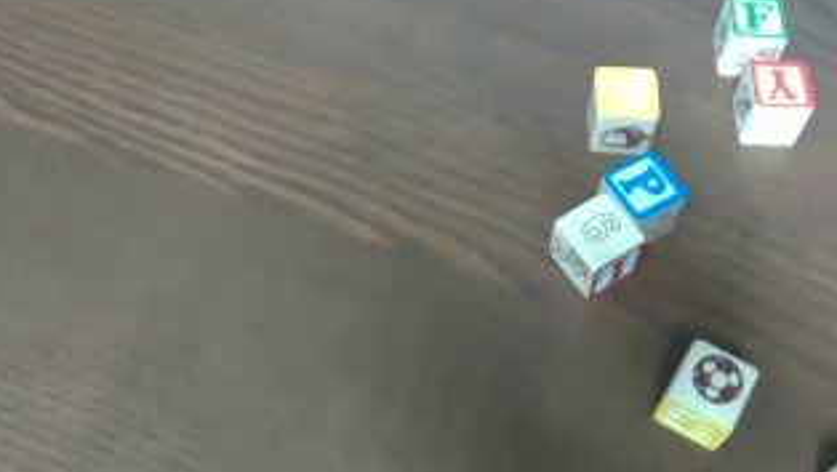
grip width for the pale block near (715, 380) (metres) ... 0.03
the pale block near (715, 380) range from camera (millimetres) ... 357
